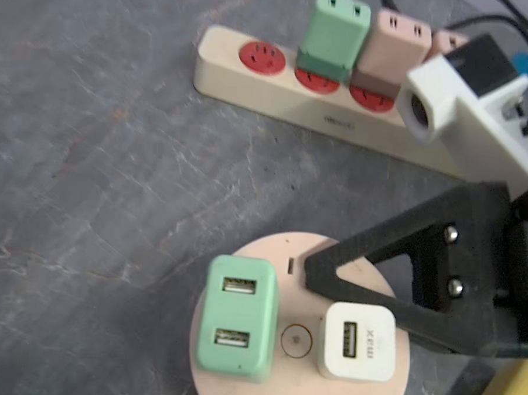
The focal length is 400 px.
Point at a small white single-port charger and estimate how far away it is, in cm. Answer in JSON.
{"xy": [360, 328], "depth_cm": 14.4}
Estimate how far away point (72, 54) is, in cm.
31.0
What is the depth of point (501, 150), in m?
0.17
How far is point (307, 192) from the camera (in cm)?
28.4
